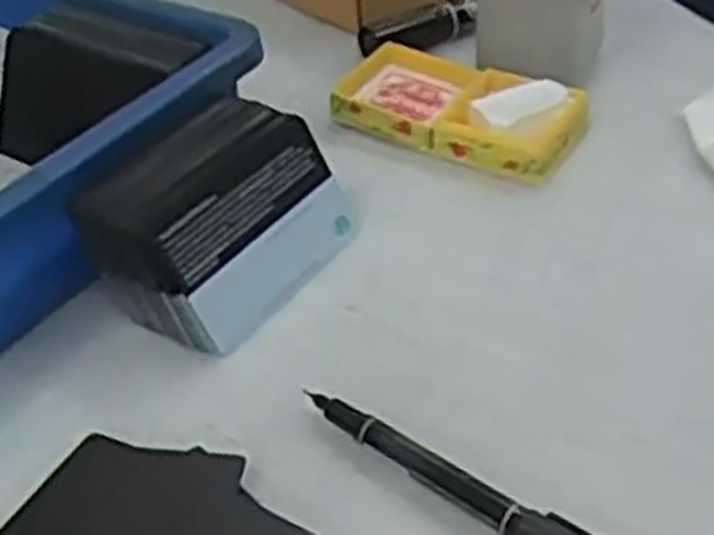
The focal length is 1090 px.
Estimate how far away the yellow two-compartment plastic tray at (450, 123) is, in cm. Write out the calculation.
Opposite edges: (336, 83), (577, 142)
True span ≈ 11.5 cm
Span in pixels = √((577 - 336)² + (142 - 83)²) = 248 px
Distance from the camera = focal length × true span / span in pixels = 1090 × 11.5 / 248 = 50.5 cm
